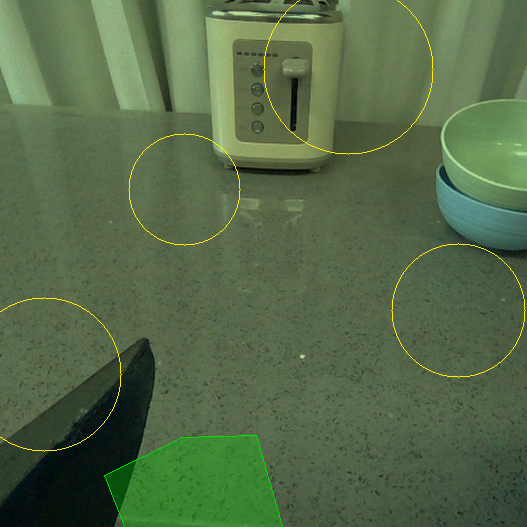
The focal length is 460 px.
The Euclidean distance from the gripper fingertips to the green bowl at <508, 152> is forty-two centimetres.
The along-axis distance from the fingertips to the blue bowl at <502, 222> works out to twenty-six centimetres.
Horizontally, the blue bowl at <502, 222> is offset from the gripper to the right.
